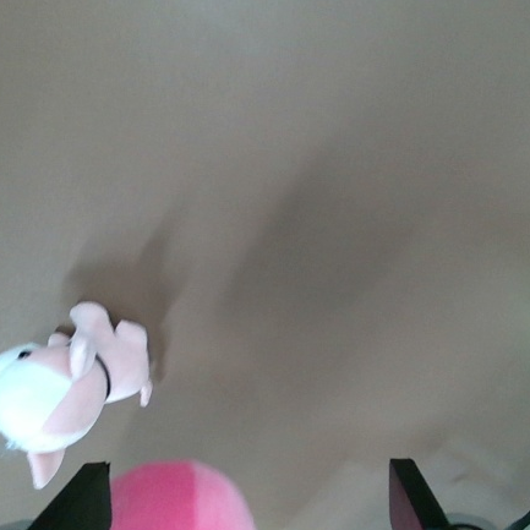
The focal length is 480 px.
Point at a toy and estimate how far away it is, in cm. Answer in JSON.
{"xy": [48, 393], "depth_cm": 43.1}
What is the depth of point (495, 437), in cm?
73.1
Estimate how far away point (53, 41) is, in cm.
45.1
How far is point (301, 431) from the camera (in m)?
0.686
